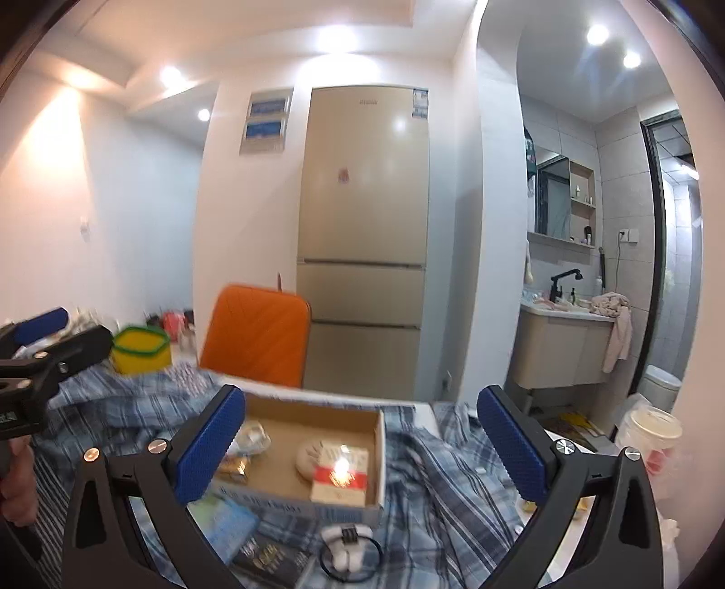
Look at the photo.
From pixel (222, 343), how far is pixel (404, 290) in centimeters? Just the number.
70.8

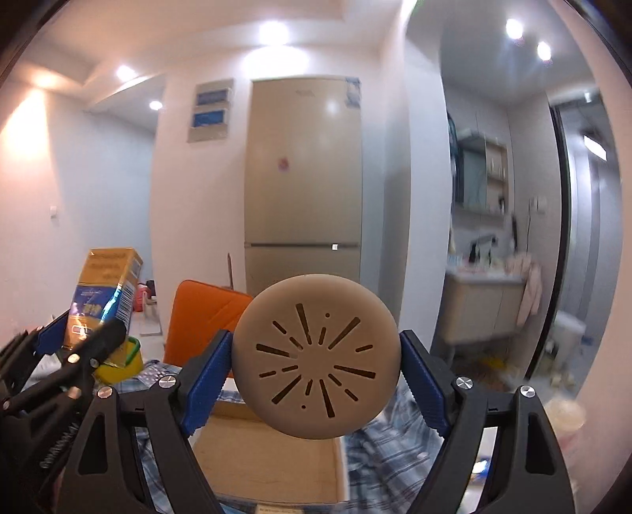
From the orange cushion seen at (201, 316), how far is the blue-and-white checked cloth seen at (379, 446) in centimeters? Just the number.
52.5

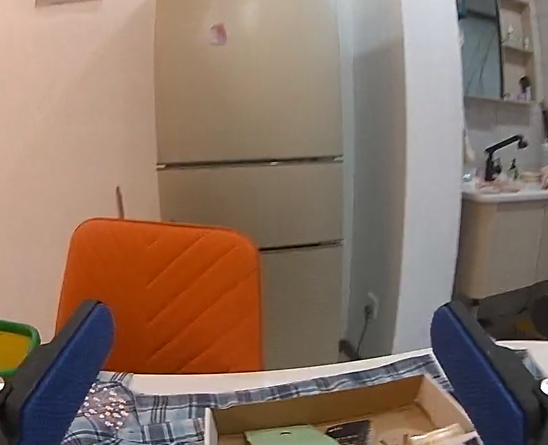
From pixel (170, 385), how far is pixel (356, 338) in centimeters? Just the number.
137.7

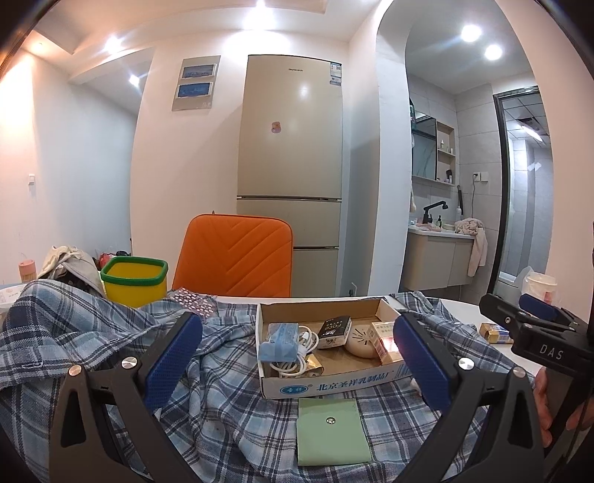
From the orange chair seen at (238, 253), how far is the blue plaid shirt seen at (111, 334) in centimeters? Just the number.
44.2

